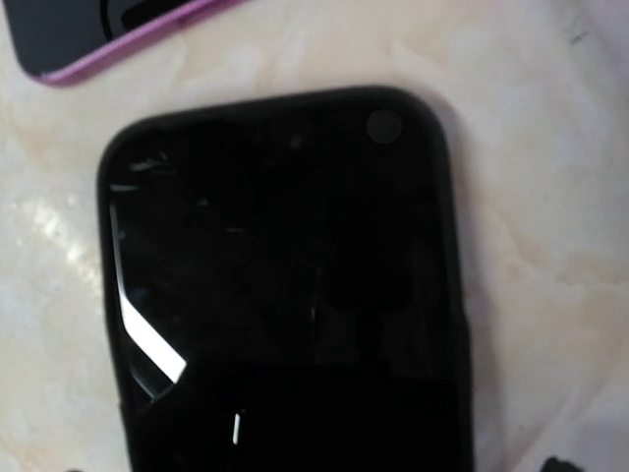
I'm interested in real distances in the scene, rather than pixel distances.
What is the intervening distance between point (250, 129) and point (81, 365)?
7.3 cm

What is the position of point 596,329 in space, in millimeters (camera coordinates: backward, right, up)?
(-104, 65, -21)

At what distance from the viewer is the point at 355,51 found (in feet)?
0.360

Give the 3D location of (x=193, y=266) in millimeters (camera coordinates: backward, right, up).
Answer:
(-102, -24, -6)

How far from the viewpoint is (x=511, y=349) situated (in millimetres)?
106

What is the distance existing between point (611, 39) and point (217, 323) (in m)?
0.111

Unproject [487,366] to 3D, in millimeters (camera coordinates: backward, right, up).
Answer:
(-107, 40, -29)

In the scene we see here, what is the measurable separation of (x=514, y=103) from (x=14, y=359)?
0.459 ft

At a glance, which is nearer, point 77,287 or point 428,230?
point 428,230

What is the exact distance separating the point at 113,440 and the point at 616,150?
0.140 meters

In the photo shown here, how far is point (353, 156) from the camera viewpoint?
9.8cm

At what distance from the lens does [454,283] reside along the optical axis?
97 millimetres

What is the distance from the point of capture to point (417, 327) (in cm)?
9.7

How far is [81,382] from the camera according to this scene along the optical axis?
0.386ft

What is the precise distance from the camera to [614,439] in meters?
0.104

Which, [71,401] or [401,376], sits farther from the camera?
[71,401]

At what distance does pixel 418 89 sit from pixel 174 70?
0.188ft

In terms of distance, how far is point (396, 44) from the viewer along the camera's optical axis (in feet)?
0.357

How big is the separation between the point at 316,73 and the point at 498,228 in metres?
0.054

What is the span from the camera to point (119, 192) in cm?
10.4
